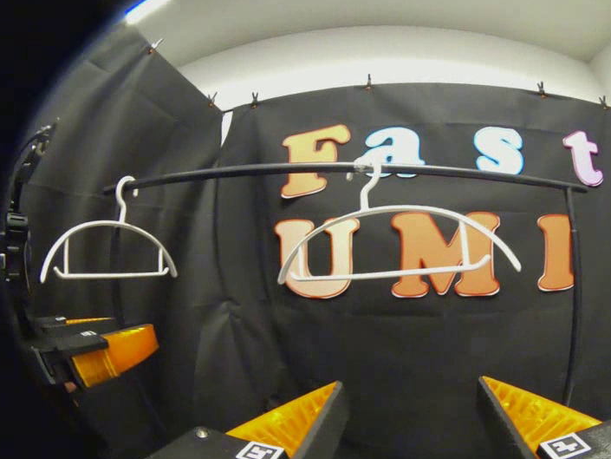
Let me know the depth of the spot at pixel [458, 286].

33.5 in.

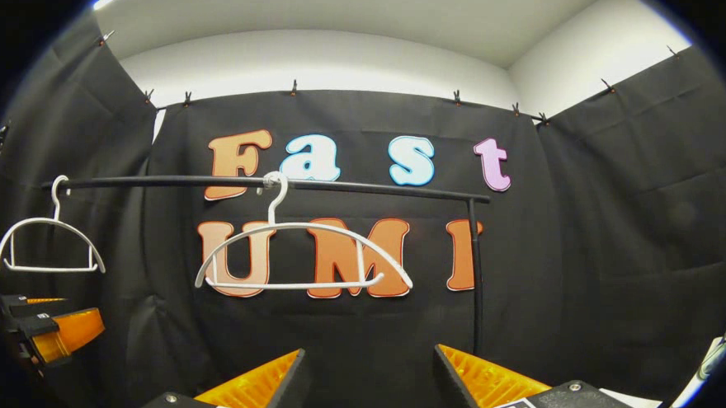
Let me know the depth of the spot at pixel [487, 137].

48.2 in.

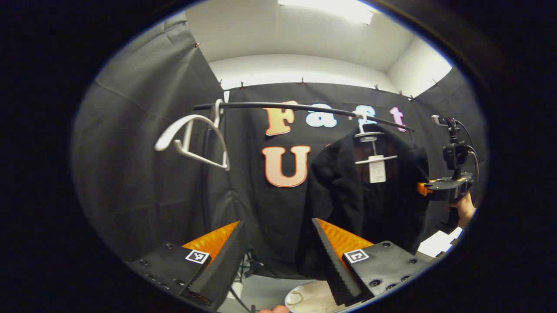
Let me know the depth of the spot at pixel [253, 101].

43.6 in.

